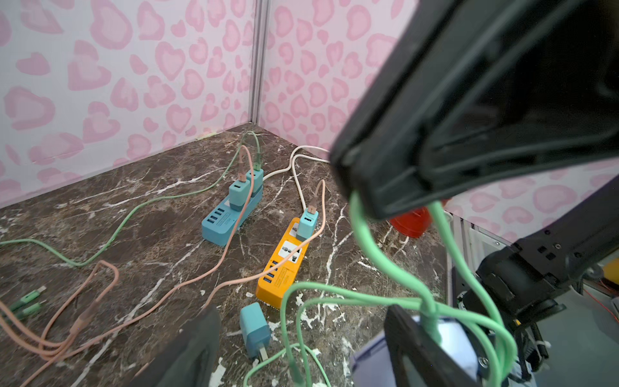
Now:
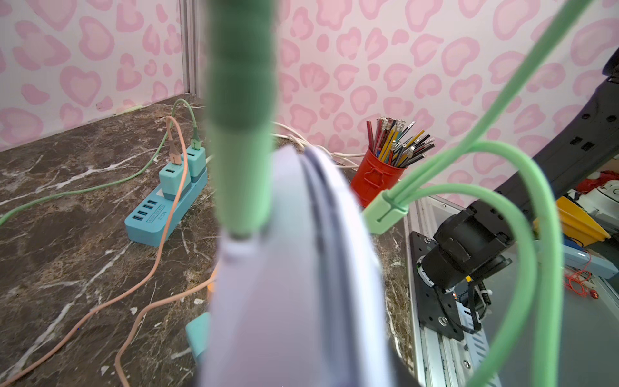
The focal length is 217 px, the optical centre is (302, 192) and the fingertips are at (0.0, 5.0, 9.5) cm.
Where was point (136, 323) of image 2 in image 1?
[204, 302]
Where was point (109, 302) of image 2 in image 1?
[187, 282]
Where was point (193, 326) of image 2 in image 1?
[245, 312]
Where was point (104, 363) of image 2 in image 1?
[181, 327]
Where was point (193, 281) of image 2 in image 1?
[246, 277]
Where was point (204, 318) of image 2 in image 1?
[253, 307]
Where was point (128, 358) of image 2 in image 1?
[198, 325]
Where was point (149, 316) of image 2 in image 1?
[213, 299]
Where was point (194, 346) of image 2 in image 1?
[245, 327]
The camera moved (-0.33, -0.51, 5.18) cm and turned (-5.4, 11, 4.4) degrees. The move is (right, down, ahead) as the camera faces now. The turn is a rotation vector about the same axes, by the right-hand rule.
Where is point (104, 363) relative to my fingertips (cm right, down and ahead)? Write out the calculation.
Match in image 1: (181, 327)
Lens distortion: small
Corrected for the turn = (181, 327) rotated by (5.4, -11, -4.4) degrees = (140, 326)
Shift in y = 326 - 363 = -37 px
Pixels from centre = 326 - 192 = 134 px
Depth = (focal length * move down - pixels from centre * move ahead) / shift = (217 * (-0.51) - 134 * 5.18) / (-37) = (-110.67 - 694.12) / (-37) = -804.79 / (-37) = 21.8 cm
Right of the camera: about -20.0 cm
Down from the camera: about 16.2 cm
From the fingertips = (right, down, depth) - fingertips = (-20.0, 16.2, 21.8) - (0.0, 5.0, 9.5) = (-20.0, 11.2, 12.3) cm
Is that point where the fingertips would close? no
